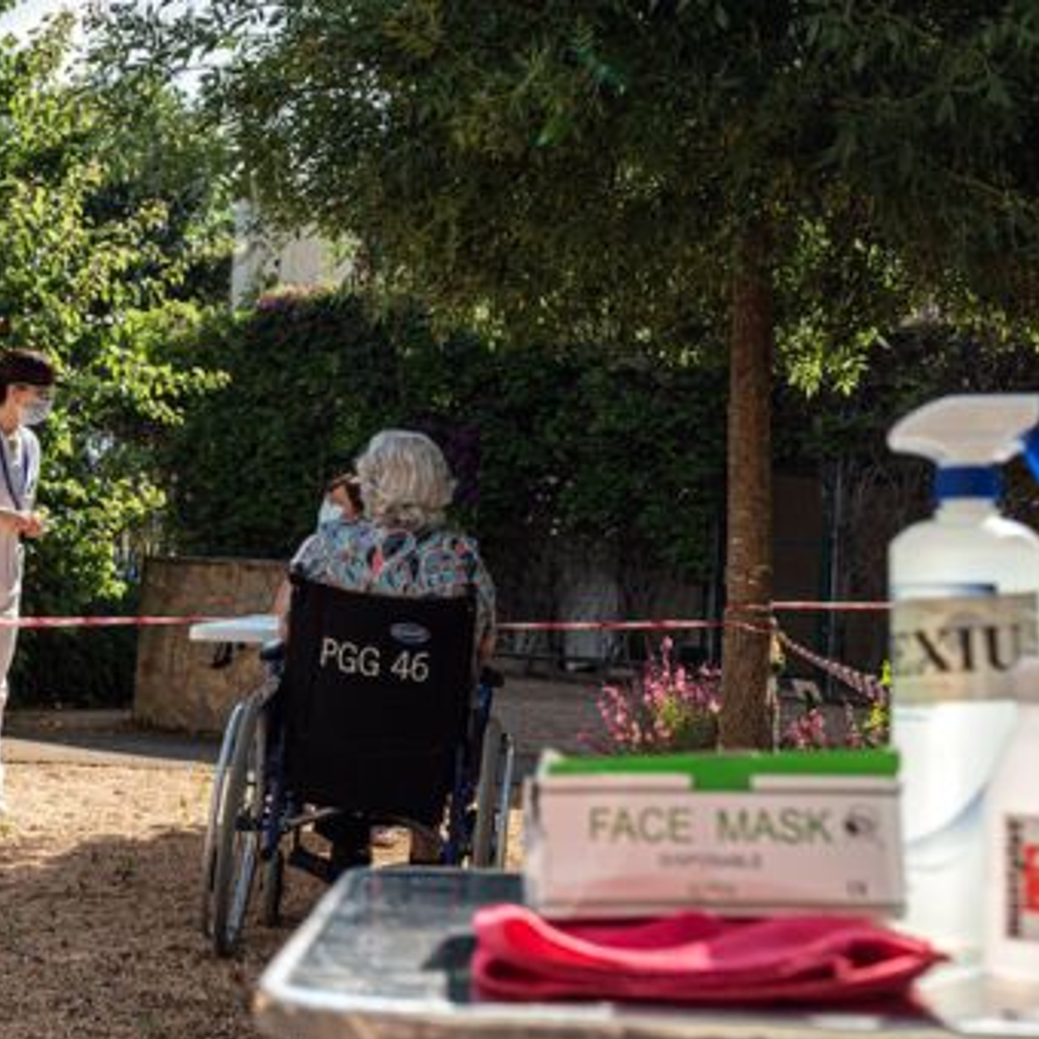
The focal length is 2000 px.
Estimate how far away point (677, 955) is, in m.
1.275
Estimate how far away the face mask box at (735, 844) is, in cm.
135.7
